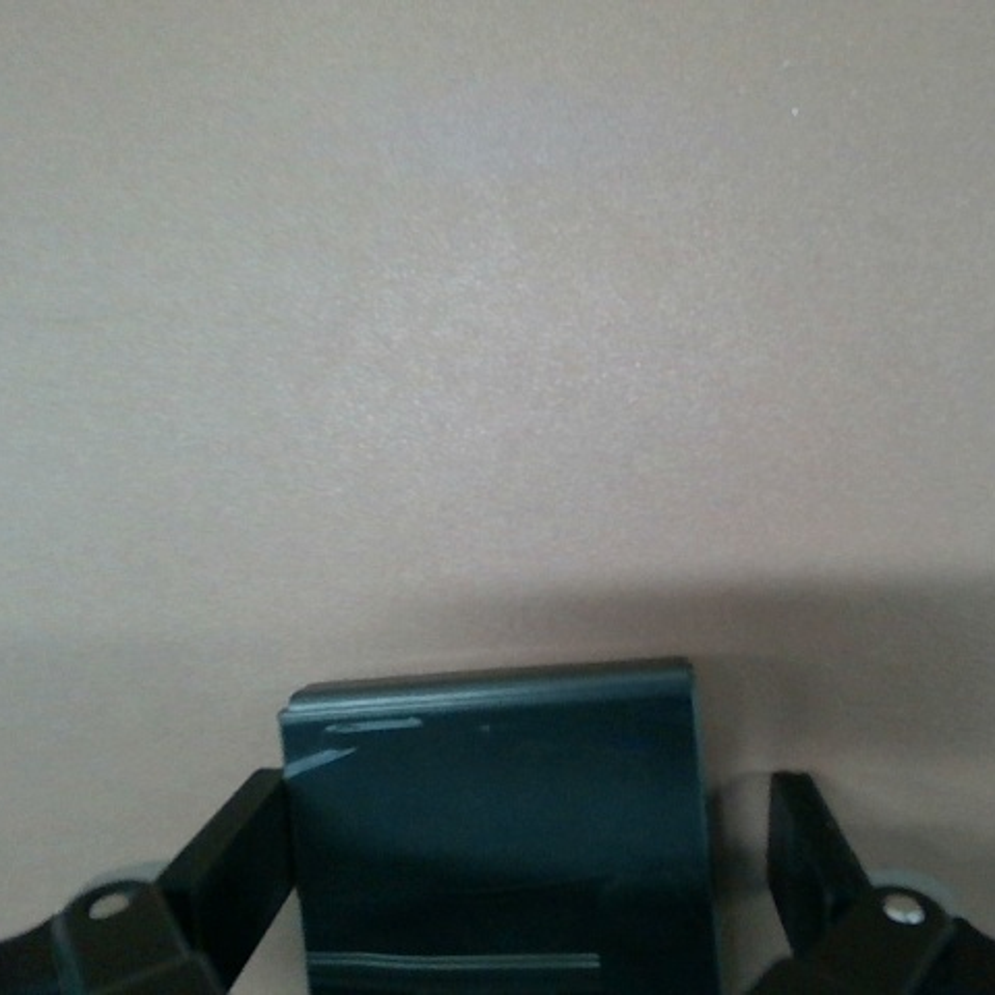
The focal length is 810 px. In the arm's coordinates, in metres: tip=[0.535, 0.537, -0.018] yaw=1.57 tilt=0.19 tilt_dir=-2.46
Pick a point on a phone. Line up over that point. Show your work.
Phone: pixel (502, 826)
Where the gripper would land: (541, 792)
Gap right in the picture ~ -0.001 m
Gap up in the picture ~ 0.005 m (measured parallel to the ground, though from here the point appears below the landing spot)
Picture right, in the arm's axes = (cos(yaw), sin(yaw)) = (cos(1.57), sin(1.57)) = (0.001, 1.000)
Picture up, in the arm's axes = (-sin(yaw), cos(yaw)) = (-1.000, 0.001)
Move = gap right * picture right + gap up * picture up = -0.001 * (0.001, 1.000) + 0.005 * (-1.000, 0.001) = (-0.005, -0.001) m
Target = tip + move = (0.535, 0.537) + (-0.005, -0.001) = (0.530, 0.536) m
Distance to move = sqrt((-0.005)**2 + (-0.001)**2) = 0.005 m
Lined up before moving (within 0.02 m)? 0.005 < 0.02, so yes
